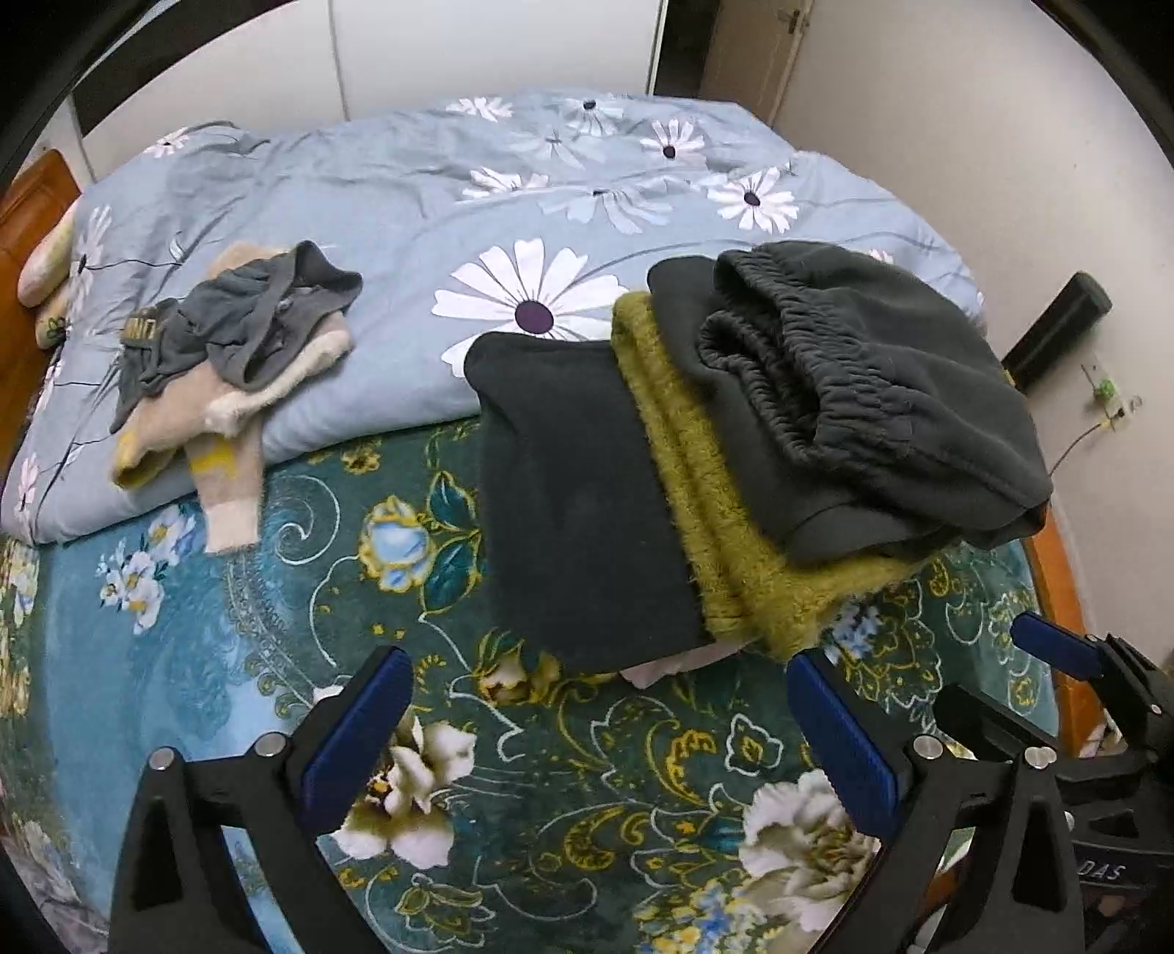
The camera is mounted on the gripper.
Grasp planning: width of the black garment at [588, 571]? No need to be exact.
approximately 9 cm
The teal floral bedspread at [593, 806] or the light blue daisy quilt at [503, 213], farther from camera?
the light blue daisy quilt
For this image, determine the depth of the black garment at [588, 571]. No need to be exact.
approximately 22 cm
